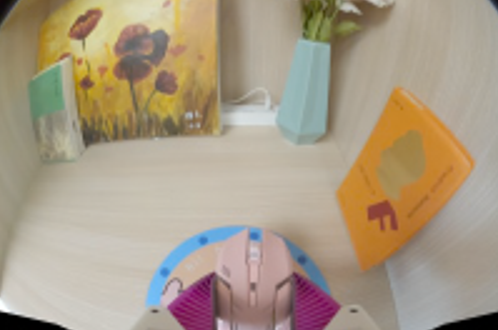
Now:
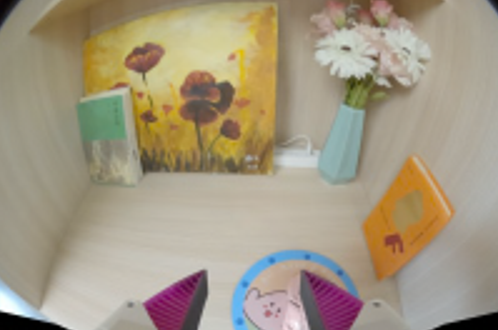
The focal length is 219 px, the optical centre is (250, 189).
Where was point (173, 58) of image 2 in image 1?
[110, 18]
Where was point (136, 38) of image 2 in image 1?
[80, 8]
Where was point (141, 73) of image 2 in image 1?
[81, 40]
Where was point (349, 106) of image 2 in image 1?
[307, 39]
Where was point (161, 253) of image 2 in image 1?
[84, 232]
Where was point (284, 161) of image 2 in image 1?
[235, 119]
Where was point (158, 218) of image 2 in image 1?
[88, 192]
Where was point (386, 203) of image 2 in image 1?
[367, 158]
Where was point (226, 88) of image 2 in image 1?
[160, 37]
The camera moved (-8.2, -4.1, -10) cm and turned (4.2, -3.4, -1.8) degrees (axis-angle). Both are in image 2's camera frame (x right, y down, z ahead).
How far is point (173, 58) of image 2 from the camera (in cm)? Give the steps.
In image 1: (110, 18)
Lens distortion: too large to triangulate
Estimated depth ≈ 37.8 cm
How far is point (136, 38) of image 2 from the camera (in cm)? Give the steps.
In image 1: (80, 8)
Lens distortion: too large to triangulate
Estimated depth ≈ 34.5 cm
